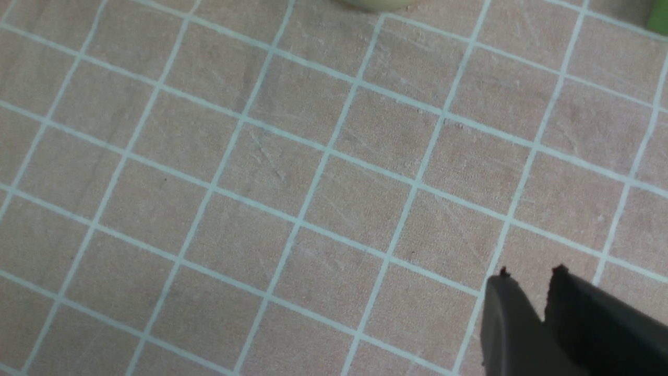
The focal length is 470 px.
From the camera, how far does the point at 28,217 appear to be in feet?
0.814

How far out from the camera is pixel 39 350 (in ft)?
0.776

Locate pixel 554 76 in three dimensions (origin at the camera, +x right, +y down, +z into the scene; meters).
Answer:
(0.109, -0.063, 0.247)

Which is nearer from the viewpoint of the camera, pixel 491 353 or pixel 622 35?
pixel 491 353

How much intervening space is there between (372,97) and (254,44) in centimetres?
7.1

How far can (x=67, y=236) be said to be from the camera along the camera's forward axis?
246 mm

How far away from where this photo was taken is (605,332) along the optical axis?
8.6 cm

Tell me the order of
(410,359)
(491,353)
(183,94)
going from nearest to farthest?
1. (491,353)
2. (410,359)
3. (183,94)

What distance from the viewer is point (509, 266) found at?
0.233 meters

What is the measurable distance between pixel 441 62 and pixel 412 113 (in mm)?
31

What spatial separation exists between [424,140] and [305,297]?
0.101 metres

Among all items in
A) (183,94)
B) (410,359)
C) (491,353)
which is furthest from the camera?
(183,94)

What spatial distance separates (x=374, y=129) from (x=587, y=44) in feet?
0.394

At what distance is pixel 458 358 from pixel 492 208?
7.5cm

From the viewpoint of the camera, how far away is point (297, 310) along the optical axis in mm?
234

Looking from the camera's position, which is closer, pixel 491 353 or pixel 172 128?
pixel 491 353

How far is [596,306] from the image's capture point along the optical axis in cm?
9.3

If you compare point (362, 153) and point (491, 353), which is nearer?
point (491, 353)

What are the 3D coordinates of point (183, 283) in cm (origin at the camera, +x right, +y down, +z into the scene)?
(-8.1, 4.4, 23.9)

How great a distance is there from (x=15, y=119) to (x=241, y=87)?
0.124 m

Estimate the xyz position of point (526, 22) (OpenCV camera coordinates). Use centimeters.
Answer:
(9.7, -9.3, 25.3)

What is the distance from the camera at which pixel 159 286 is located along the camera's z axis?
0.239 m

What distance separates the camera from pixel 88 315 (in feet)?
0.782
